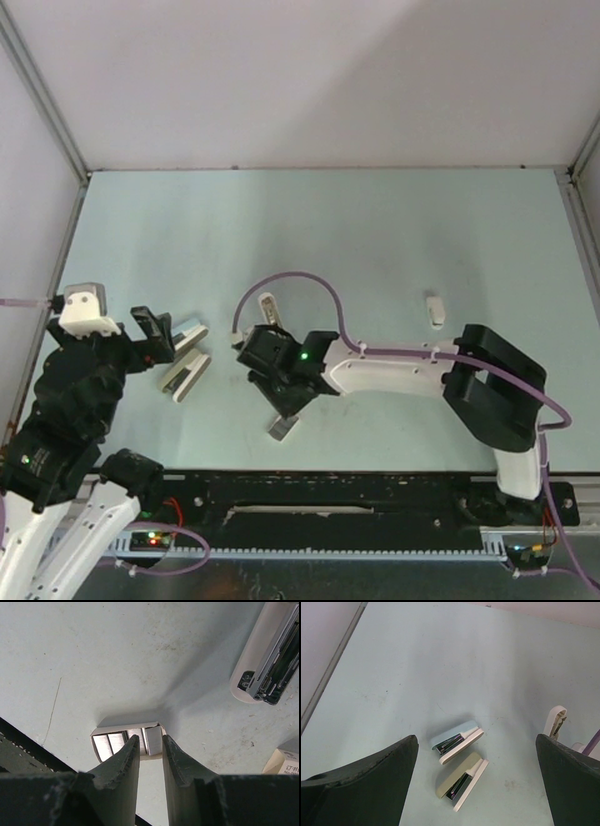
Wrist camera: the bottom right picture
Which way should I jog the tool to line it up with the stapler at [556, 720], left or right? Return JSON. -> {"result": "right"}
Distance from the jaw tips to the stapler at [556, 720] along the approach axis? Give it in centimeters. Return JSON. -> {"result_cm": 13.3}
